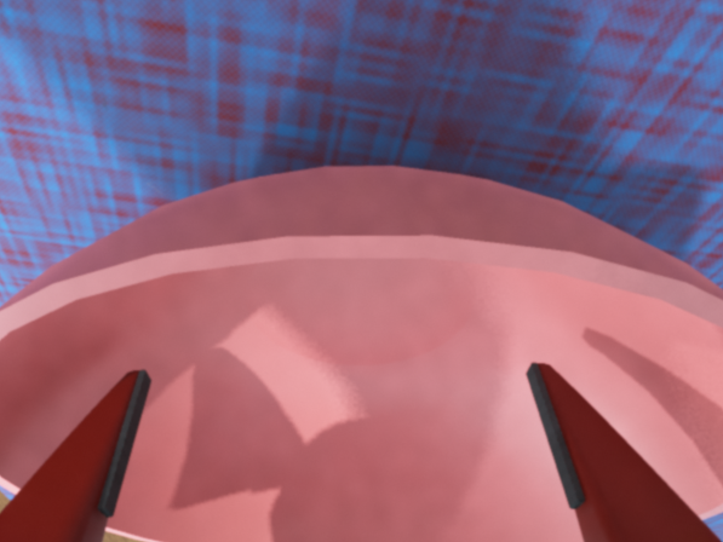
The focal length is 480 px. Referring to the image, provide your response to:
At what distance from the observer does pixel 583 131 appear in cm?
9.4

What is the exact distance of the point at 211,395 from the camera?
14.3 cm

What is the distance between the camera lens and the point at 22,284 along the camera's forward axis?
0.128 meters

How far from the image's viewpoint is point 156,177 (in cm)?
10.1

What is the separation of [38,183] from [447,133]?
88 millimetres

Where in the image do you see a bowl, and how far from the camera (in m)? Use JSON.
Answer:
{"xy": [366, 369], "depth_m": 0.155}

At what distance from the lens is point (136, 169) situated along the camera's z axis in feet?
0.325

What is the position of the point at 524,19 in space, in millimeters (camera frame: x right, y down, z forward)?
(26, -41, 78)

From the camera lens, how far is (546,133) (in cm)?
9.4

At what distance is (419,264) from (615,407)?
58 millimetres

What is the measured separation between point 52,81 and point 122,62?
0.048 ft

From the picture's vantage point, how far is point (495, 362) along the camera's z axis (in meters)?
0.143

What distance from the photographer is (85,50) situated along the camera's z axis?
0.079m

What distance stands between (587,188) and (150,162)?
9.3 centimetres

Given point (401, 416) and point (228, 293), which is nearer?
point (228, 293)

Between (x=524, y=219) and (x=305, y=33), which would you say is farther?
(x=305, y=33)

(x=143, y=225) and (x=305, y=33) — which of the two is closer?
(x=143, y=225)

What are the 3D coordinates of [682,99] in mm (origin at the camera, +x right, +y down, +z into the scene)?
(58, -31, 89)
